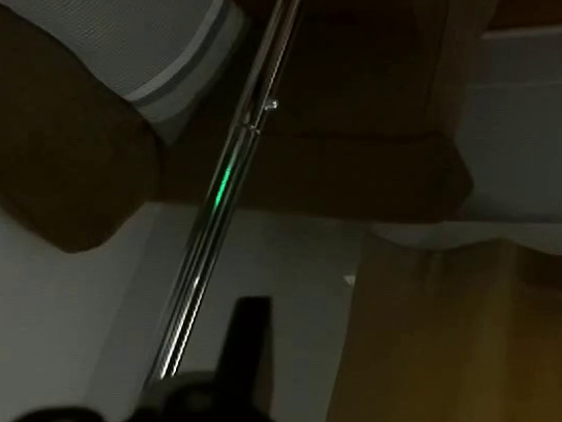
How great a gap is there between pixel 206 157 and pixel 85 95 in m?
0.263

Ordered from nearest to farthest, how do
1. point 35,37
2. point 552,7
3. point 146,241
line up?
point 35,37 < point 552,7 < point 146,241

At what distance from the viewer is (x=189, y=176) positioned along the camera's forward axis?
1587 mm

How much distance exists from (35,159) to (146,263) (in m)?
0.616

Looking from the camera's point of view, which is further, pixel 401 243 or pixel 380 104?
pixel 401 243

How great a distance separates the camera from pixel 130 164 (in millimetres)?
1570

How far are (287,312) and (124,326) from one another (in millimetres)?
452

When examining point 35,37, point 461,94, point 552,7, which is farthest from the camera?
point 552,7

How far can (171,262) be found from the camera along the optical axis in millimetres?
2011

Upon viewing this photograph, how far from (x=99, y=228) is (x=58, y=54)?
396mm

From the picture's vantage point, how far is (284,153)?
1.489m

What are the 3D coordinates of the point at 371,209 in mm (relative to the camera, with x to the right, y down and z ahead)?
(178, -2, 1485)

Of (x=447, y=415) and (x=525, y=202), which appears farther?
(x=525, y=202)

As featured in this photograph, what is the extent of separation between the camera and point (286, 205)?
156.3cm

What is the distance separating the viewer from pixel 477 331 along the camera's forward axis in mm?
1423

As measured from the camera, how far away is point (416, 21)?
1.409 metres

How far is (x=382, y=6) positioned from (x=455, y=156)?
31.0cm

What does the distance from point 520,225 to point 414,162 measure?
1.016 feet

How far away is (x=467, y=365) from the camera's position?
1395mm

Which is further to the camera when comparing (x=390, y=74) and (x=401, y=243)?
(x=401, y=243)

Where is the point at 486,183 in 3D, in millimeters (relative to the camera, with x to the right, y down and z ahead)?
(461, -62, 1675)

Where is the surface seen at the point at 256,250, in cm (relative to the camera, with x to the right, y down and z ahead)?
(-6.2, 10.1, 194.1)

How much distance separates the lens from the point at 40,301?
1787mm
